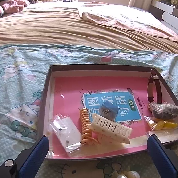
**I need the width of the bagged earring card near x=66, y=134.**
The real width of the bagged earring card near x=66, y=134 is roughly 39 mm.

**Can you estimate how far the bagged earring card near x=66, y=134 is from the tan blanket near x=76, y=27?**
Taking depth into account, the tan blanket near x=76, y=27 and the bagged earring card near x=66, y=134 are 593 mm apart.

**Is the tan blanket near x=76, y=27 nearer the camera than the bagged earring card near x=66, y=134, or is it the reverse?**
When the tan blanket near x=76, y=27 and the bagged earring card near x=66, y=134 are compared by distance to the camera, the closer is the bagged earring card.

